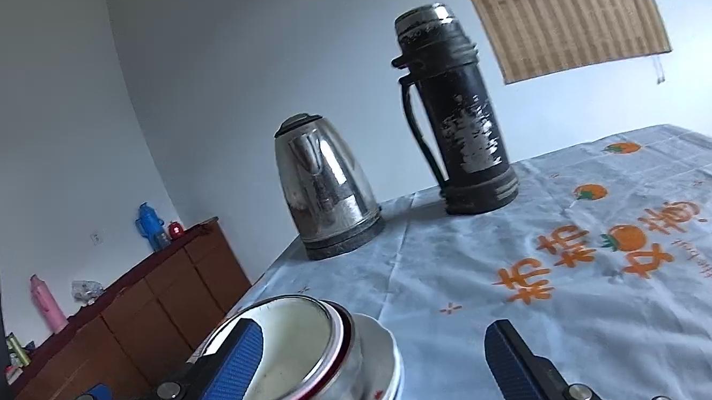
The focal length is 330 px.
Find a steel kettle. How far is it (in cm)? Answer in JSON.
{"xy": [331, 201], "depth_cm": 55.9}
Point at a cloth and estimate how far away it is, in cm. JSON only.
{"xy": [617, 323], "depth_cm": 19.9}
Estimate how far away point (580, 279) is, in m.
0.26
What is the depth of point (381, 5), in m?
1.47
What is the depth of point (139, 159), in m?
2.15
